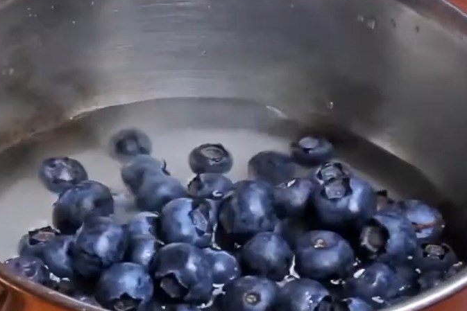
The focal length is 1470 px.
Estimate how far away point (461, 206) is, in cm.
39.4
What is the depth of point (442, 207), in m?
0.398
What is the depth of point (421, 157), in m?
0.407
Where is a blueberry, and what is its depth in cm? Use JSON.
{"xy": [344, 202], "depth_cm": 38.0}
